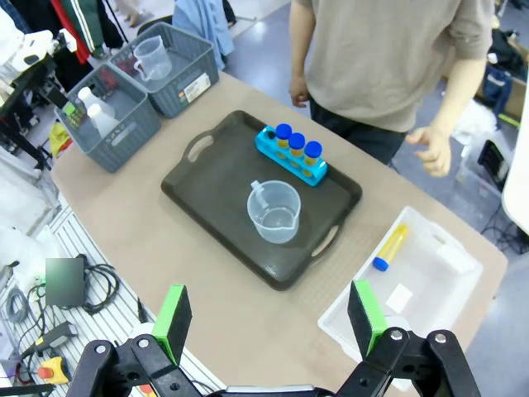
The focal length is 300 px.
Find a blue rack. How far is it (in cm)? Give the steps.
Position in the image: (265, 140)
Edge pixels: (259, 133), (322, 176)
Apparent size = √((322 − 259)² + (176 − 133)²) = 76 px
True size ≈ 17.4 cm
Distance = focal length × true size / apparent size = 300 × 17.4 / 76 = 68.7 cm
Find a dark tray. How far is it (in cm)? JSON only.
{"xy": [210, 186], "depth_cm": 69.6}
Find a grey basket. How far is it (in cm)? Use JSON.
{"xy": [111, 150], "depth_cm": 69.4}
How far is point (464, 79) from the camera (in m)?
0.505
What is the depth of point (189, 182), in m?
0.707
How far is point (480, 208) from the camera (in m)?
1.500
